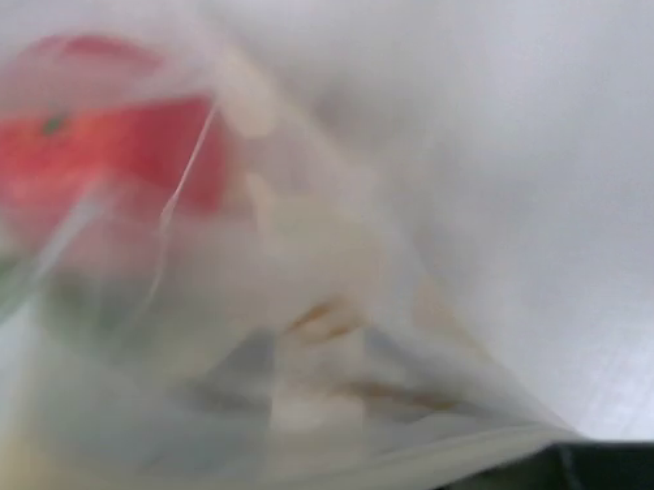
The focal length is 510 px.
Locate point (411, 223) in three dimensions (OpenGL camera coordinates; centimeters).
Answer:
(2.9, 0.7, -17.7)

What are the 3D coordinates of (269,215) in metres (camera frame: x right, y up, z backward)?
(-0.021, 0.011, -0.188)

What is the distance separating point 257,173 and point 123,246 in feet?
0.19

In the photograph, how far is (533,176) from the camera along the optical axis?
16.9 cm

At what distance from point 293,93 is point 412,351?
0.10 metres

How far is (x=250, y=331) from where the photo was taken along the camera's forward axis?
190mm

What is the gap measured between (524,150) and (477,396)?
0.08m

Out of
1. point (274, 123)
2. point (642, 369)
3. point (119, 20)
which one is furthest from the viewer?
point (119, 20)

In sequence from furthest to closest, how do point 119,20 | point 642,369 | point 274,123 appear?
point 119,20, point 274,123, point 642,369

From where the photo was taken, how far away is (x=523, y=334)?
17.0 cm

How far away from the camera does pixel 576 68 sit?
0.17m

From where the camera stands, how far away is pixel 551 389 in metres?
0.17

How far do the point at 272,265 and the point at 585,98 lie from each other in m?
0.12

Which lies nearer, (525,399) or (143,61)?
(525,399)

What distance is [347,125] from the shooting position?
0.606 ft

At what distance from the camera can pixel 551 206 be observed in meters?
0.17

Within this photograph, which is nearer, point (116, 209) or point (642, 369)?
point (642, 369)

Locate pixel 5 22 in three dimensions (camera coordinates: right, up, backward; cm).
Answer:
(-14.4, 10.0, -23.3)

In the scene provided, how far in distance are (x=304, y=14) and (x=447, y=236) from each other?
0.10 meters

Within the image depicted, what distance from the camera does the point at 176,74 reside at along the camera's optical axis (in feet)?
0.65

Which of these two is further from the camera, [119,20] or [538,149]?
[119,20]

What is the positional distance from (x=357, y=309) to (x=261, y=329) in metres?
0.04

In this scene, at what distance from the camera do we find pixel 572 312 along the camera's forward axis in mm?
165
